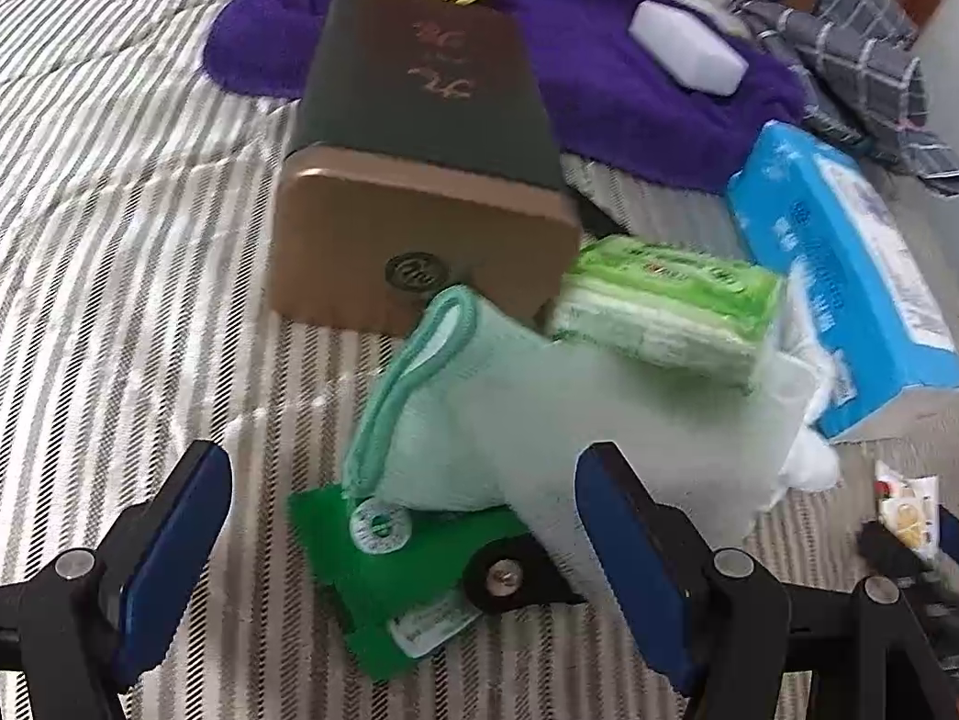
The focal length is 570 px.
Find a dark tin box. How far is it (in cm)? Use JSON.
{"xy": [422, 161], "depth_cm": 13.6}
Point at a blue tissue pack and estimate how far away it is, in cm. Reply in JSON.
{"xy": [844, 262], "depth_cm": 19.1}
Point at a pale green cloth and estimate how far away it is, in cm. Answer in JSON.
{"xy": [560, 417], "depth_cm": 15.2}
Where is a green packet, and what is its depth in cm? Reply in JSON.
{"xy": [404, 559], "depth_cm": 13.9}
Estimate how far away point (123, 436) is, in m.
0.143
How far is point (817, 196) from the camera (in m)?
0.209
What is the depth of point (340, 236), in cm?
14.3
